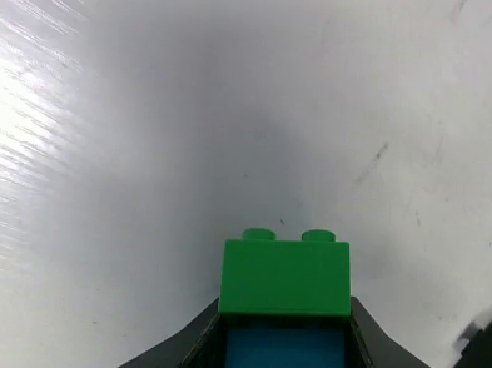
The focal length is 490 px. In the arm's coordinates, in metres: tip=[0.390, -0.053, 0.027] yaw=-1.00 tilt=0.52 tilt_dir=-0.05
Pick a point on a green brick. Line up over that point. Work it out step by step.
Green brick: at (277, 278)
Spot straight below the gripper: (288, 302)
Offset right in the picture ≈ -0.009 m
Offset up in the picture ≈ 0.023 m
Picture right, in the arm's axes = (cos(yaw), sin(yaw)) = (cos(-1.00), sin(-1.00)) = (0.540, -0.841)
Picture up, in the arm's axes = (-sin(yaw), cos(yaw)) = (0.841, 0.540)
Move = offset right · picture right + offset up · picture up = -0.009 · (0.540, -0.841) + 0.023 · (0.841, 0.540) = (0.014, 0.020) m
New position = tip + move = (0.390, -0.053) + (0.014, 0.020) = (0.404, -0.033) m
Length of the move = √(0.014² + 0.020²) = 0.024 m
Lined up before the move (within 0.02 m)? 0.024 ≥ 0.02, so no
